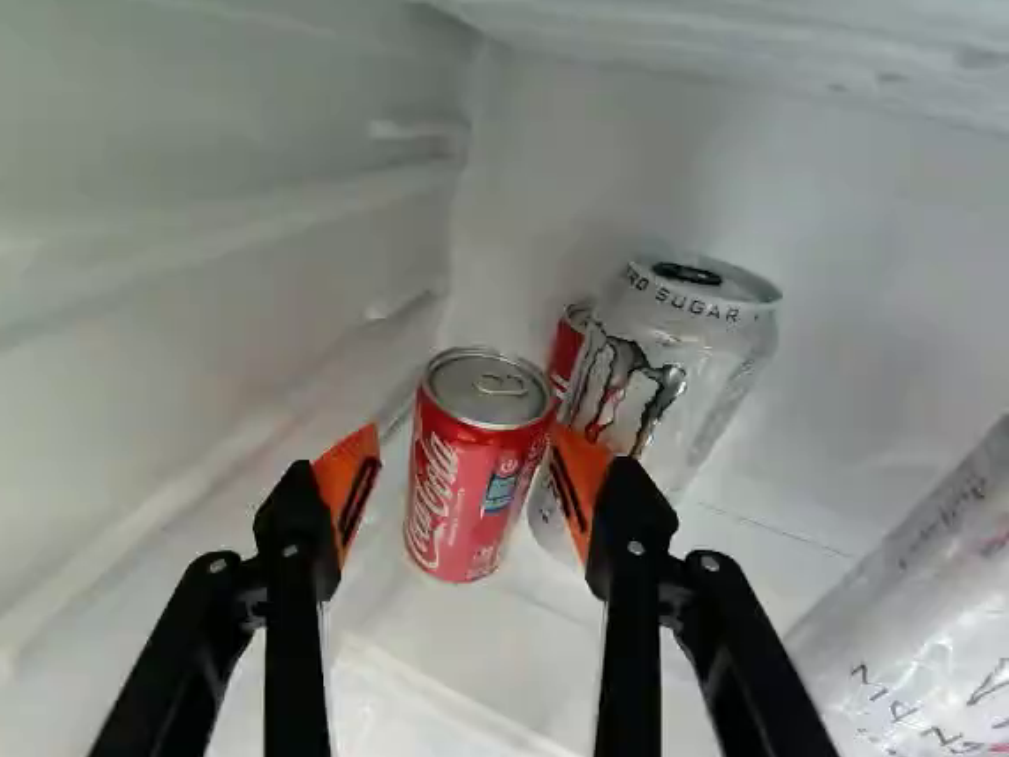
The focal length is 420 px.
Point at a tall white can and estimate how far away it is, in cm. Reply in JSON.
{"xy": [654, 367], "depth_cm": 14.5}
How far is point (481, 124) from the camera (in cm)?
23.0
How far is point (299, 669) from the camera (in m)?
0.091
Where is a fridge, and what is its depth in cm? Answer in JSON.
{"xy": [743, 142], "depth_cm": 19.1}
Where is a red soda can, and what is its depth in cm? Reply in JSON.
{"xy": [477, 473], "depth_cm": 15.6}
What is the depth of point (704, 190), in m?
0.204
